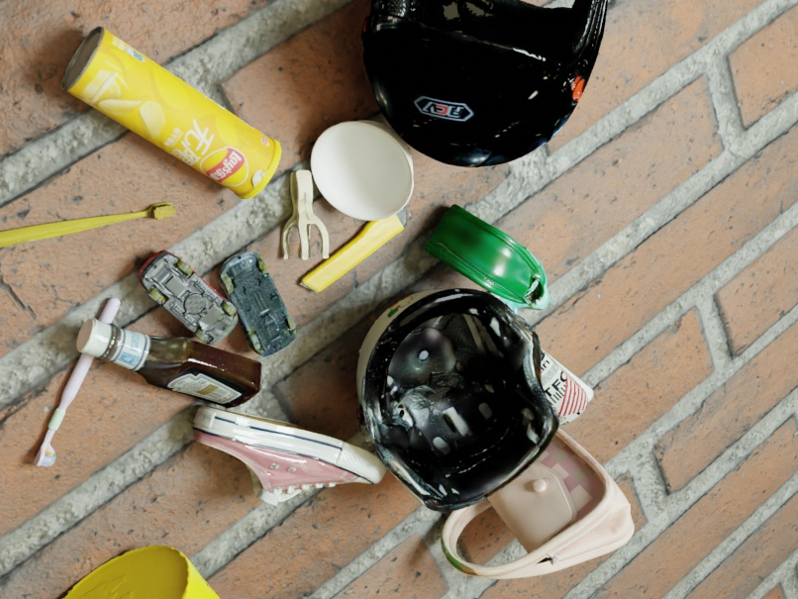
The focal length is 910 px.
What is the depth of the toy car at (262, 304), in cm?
100.2
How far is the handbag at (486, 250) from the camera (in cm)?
107.6
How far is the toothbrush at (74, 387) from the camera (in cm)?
93.7
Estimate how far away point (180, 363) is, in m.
0.93
